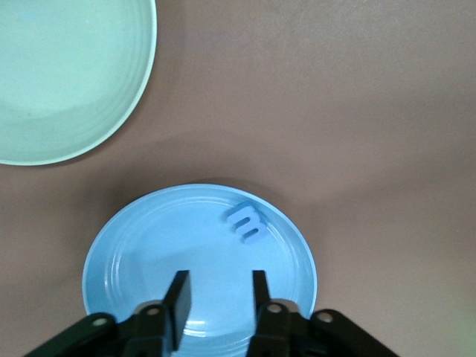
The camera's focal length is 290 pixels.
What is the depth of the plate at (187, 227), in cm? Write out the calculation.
Actual size ≈ 18.9 cm
Edge pixels: (84, 270), (315, 270)
Apparent size = 315 - 84 = 231 px
Distance from the camera = focal length * actual size / apparent size = 290 * 18.9 / 231 = 23.7 cm
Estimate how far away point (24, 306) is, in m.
0.266
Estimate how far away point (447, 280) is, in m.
0.284
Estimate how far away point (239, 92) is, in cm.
22.8
